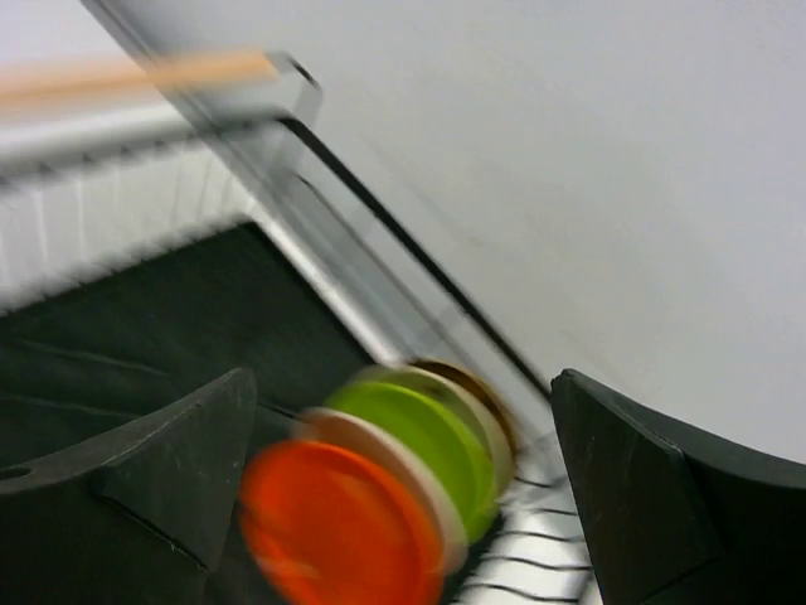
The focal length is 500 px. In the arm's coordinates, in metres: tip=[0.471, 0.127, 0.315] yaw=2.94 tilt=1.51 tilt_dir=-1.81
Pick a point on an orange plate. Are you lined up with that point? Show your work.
Orange plate: pixel (336, 535)
Going straight down, the gripper lands at: (225, 558)
Gap right in the picture ≈ 0.065 m
Gap up in the picture ≈ 0.011 m
Picture right, in the arm's axes = (cos(yaw), sin(yaw)) = (cos(2.94), sin(2.94)) = (-0.980, 0.200)
Picture up, in the arm's axes = (-sin(yaw), cos(yaw)) = (-0.200, -0.980)
Move = gap right * picture right + gap up * picture up = 0.065 * (-0.980, 0.200) + 0.011 * (-0.200, -0.980) = (-0.066, 0.002) m
Goal = tip + move = (0.471, 0.127) + (-0.066, 0.002) = (0.405, 0.129) m
Distance to move = sqrt((-0.066)^2 + 0.002^2) = 0.066 m
Lined up (within 0.02 m)? 0.066 >= 0.02, so no
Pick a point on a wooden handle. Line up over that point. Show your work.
Wooden handle: pixel (27, 87)
Going straight down, the gripper lands at: (225, 558)
Gap right in the picture ≈ -0.179 m
Gap up in the picture ≈ 0.187 m
Picture right, in the arm's axes = (cos(yaw), sin(yaw)) = (cos(2.94), sin(2.94)) = (-0.980, 0.200)
Picture up, in the arm's axes = (-sin(yaw), cos(yaw)) = (-0.200, -0.980)
Move = gap right * picture right + gap up * picture up = -0.179 * (-0.980, 0.200) + 0.187 * (-0.200, -0.980) = (0.138, -0.219) m
Goal = tip + move = (0.471, 0.127) + (0.138, -0.219) = (0.609, -0.092) m
Distance to move = sqrt(0.138^2 + (-0.219)^2) = 0.259 m
Lined up before the move (within 0.02 m)? 0.259 >= 0.02, so no
